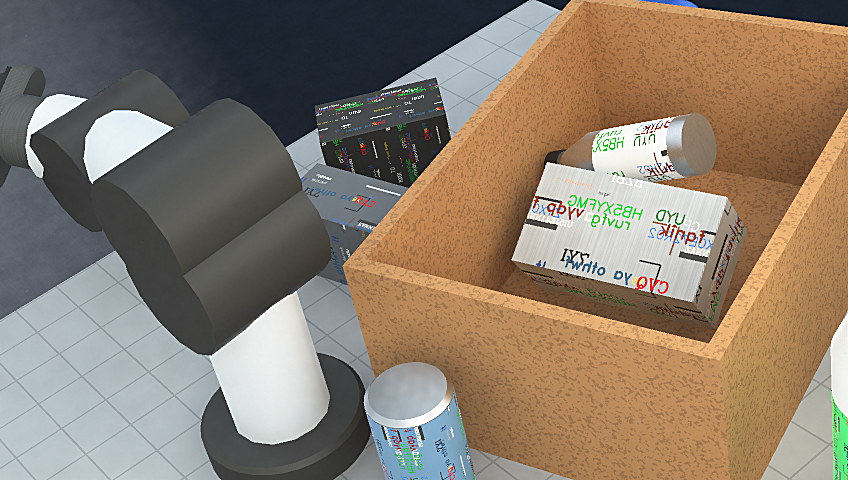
What's the range from the camera to the bottle located at (645,149)? Give it in m. -> 1.24 metres.
I'd like the distance from the camera to the box located at (385,132). Give it in m. -> 1.41 metres.
Would you say point (763,243) is behind point (141,259), depth-wise, from the camera's view? -> Yes.
I need to know if point (436,479) is closer than 0.84 metres to the camera. -> No.
What is the distance between point (47,156) and the bottle located at (645,149), measured point to point? Give it in m. -> 0.52 metres.
In this picture, how far from the camera is point (47,156)? Give it in m. -> 1.32 metres.
Does point (312,473) fall at a range of less than 0.68 metres from the camera? -> No.
